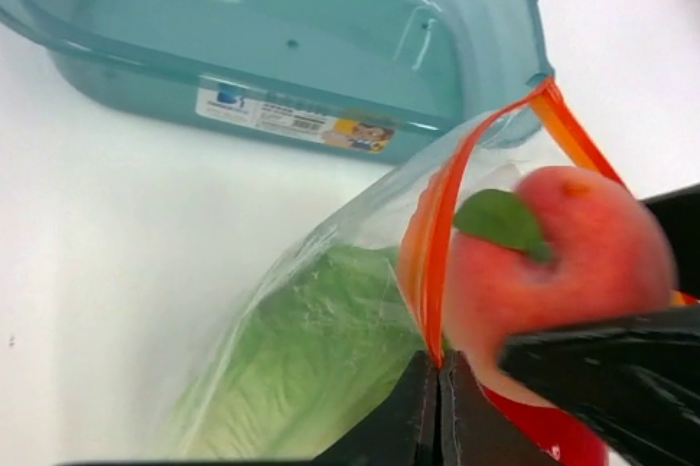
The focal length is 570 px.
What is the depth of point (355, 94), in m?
0.447
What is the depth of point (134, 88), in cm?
33.1
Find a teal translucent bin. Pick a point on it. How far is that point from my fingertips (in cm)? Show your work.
Where the fingertips would meet: at (439, 366), depth ~ 14.9 cm
Teal translucent bin: at (362, 51), depth ~ 46.7 cm
Ahead = object depth - fingertip depth = 46.7 - 14.9 = 31.8 cm
Right of the fingertips ~ -6.2 cm
Down from the fingertips ~ -22.1 cm
Total distance = sqrt(ahead**2 + right**2 + down**2) = sqrt(31.8**2 + (-6.2)**2 + (-22.1)**2) = 39.2 cm
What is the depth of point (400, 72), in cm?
47.5
